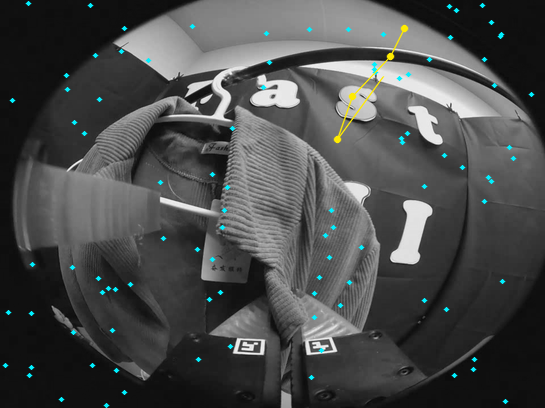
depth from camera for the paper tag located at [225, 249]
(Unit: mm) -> approximately 157 mm
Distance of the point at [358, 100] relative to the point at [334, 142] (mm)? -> approximately 313 mm
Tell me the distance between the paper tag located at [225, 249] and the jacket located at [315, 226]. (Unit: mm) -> approximately 85 mm
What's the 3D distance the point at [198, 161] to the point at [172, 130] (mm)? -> approximately 53 mm
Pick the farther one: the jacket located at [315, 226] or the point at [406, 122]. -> the point at [406, 122]
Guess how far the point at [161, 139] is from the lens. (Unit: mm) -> approximately 156 mm
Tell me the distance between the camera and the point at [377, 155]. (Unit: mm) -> approximately 606 mm
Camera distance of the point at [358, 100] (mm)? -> approximately 635 mm
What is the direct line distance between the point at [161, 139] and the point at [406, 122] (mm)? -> approximately 927 mm
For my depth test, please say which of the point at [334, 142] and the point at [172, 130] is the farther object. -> the point at [334, 142]
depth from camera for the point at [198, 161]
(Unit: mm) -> approximately 163 mm
